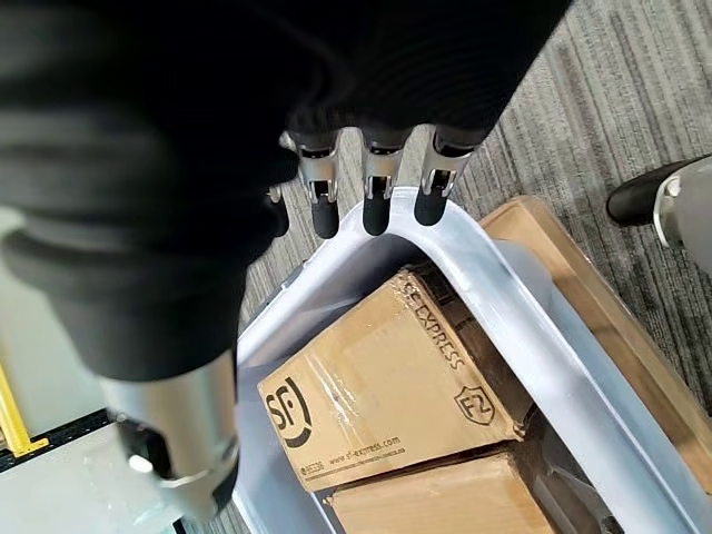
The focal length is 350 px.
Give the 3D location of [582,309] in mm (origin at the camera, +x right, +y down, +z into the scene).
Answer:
(292, 30, 421)

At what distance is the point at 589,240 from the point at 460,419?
0.45m

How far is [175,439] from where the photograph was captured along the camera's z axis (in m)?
0.07

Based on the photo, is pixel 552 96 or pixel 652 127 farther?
pixel 552 96

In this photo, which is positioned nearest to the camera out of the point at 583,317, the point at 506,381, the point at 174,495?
the point at 174,495

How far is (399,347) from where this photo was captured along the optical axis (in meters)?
0.28

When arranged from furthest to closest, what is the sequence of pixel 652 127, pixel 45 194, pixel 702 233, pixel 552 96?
pixel 552 96, pixel 652 127, pixel 702 233, pixel 45 194

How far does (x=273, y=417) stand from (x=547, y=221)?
16.96 inches

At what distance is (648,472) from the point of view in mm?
173

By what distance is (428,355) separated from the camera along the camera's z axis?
27.0 cm

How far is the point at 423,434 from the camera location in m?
0.29

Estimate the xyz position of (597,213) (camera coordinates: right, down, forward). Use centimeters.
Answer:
(39.6, -11.0, 53.5)

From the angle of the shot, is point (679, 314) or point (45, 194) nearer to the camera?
point (45, 194)

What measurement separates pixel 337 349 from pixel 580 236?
18.34 inches

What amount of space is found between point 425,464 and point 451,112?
1.071 ft

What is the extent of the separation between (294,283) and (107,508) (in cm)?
148.7

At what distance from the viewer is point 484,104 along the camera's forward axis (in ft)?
0.24

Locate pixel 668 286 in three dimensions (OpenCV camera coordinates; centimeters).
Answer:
(48.0, 0.3, 50.7)

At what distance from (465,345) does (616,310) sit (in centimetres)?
31.9

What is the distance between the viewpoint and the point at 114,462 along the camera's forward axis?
1.30 metres

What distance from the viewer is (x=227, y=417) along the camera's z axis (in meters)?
0.08

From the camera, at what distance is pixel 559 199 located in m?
0.56

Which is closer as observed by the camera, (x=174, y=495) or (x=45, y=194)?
(x=45, y=194)
